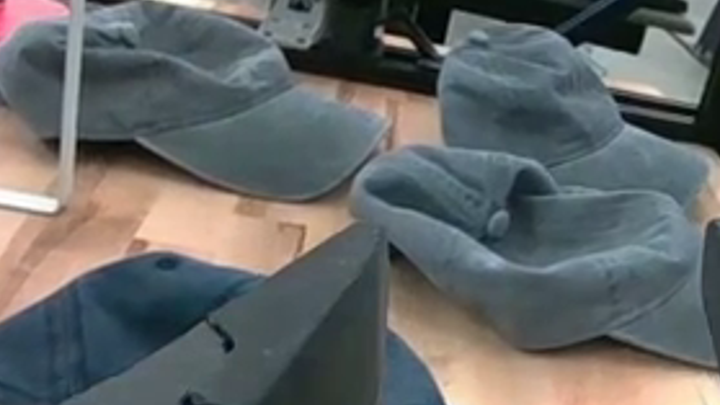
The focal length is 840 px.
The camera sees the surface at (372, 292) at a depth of 0.097 metres.
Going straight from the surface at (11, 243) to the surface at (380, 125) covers 0.259 metres.
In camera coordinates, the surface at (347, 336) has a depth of 0.088 metres.
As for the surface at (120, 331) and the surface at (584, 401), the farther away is the surface at (584, 401).
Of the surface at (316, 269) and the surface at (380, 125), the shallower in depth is the surface at (316, 269).
